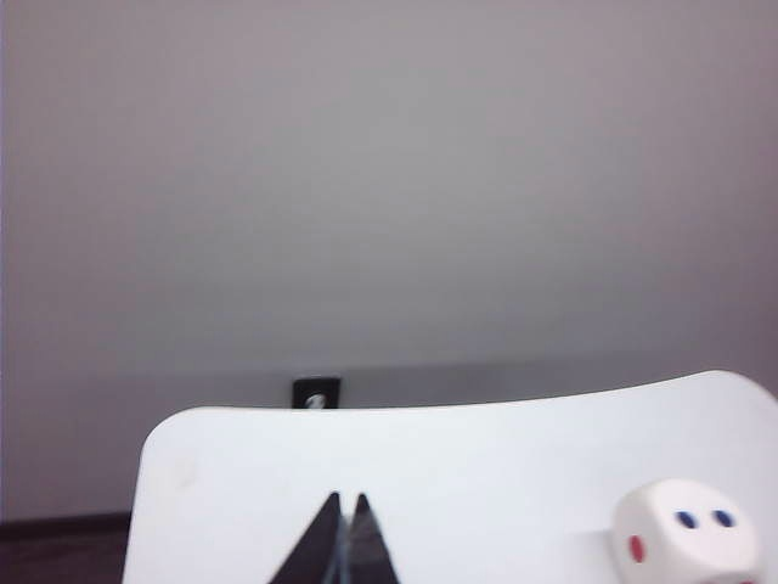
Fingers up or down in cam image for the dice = down
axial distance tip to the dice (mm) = 204
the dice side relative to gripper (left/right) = right
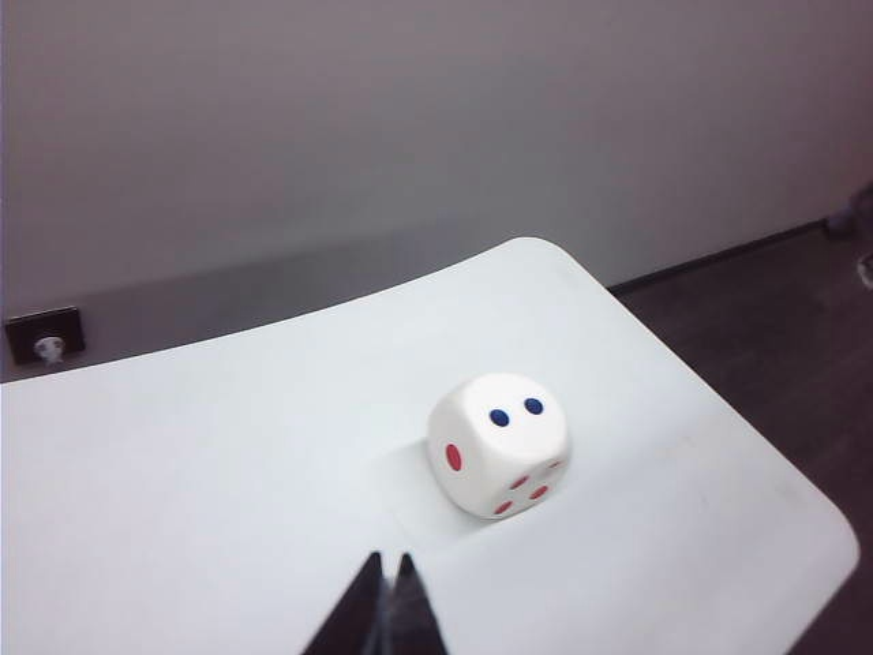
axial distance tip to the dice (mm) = 268
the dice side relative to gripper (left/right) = right
